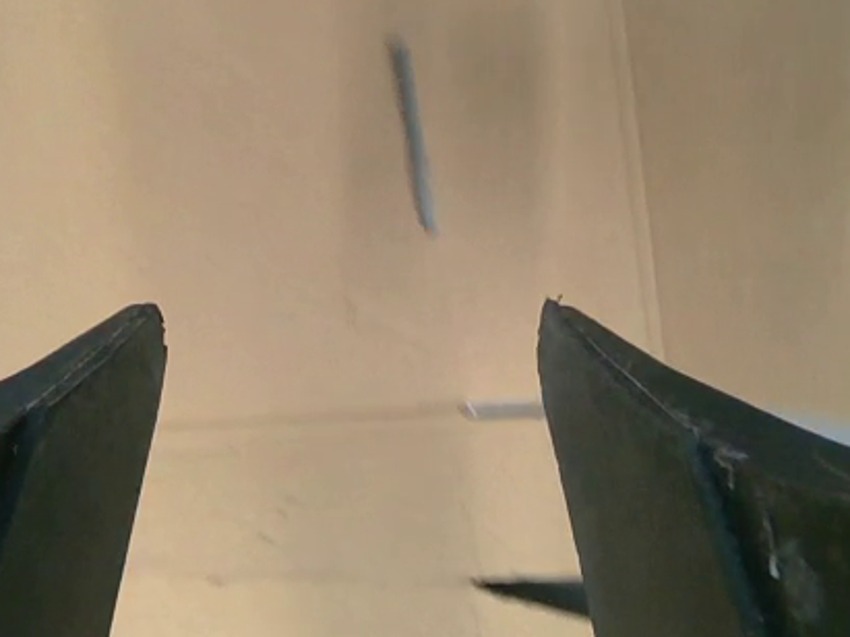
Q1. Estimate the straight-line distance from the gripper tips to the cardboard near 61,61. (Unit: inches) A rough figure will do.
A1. 7

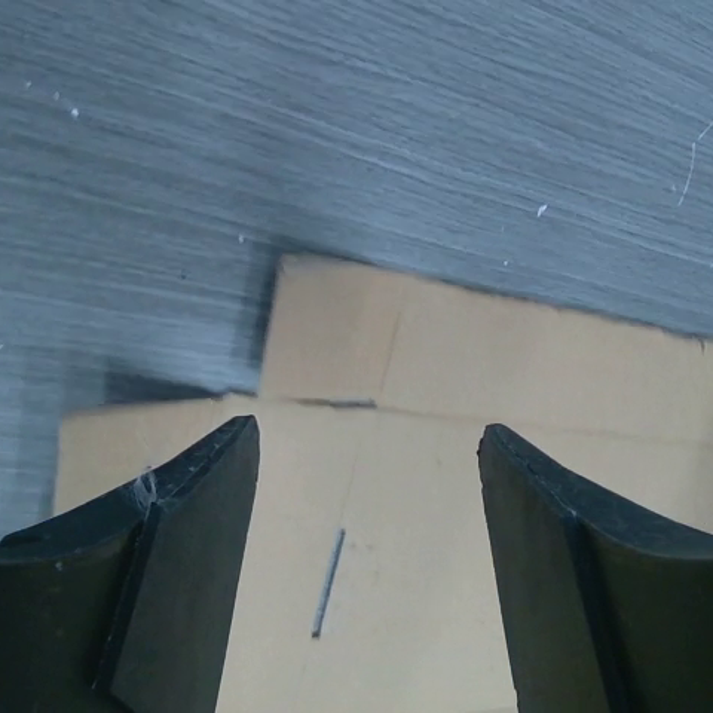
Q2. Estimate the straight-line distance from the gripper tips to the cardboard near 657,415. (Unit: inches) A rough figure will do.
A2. 9

